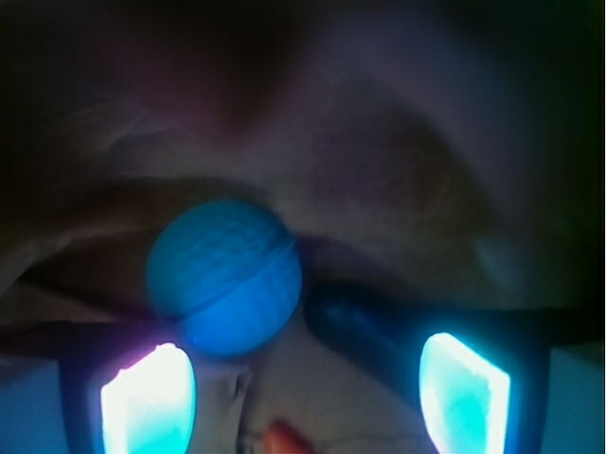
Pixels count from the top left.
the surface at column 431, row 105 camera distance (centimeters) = 10.5
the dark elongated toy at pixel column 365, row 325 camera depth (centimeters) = 9.6
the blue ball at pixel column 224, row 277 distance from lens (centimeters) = 8.7
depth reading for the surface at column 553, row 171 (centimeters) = 10.5
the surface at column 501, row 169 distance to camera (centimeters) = 10.5
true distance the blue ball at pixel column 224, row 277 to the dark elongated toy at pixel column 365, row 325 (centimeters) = 4.6
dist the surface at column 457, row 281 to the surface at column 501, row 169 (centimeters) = 4.2
